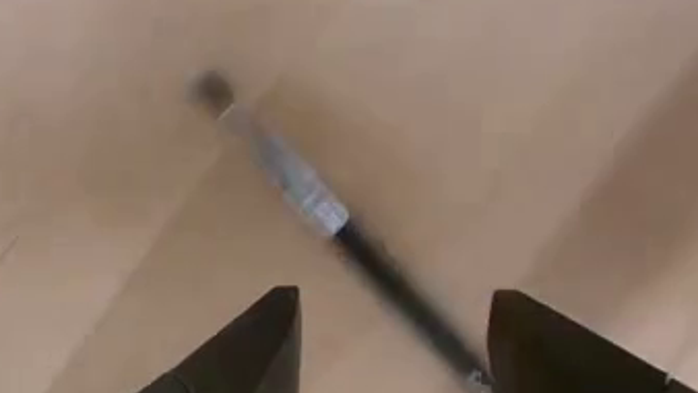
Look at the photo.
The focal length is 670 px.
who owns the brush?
i can't tell who owns it from the photo.
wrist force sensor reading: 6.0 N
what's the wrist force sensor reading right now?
it's reading 6.0 N.
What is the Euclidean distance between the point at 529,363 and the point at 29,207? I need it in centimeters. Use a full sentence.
The vector from the point at 529,363 to the point at 29,207 has a length of 9.1 centimetres.
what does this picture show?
a blurry view of a thin brush with a black handle and a silvery section lying on a tan surface, with two dark gripper fingers at the bottom edge.
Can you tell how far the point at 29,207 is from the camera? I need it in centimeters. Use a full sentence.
From the lens, the point at 29,207 is about 12.1 centimetres away.
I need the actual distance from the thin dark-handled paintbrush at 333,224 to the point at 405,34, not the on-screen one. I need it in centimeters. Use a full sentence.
The point at 405,34 lies at a distance from the thin dark-handled paintbrush at 333,224 of about 3.9 centimetres.
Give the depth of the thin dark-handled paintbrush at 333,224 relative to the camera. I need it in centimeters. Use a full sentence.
The distance from the camera to the thin dark-handled paintbrush at 333,224 is 13.3 centimetres.
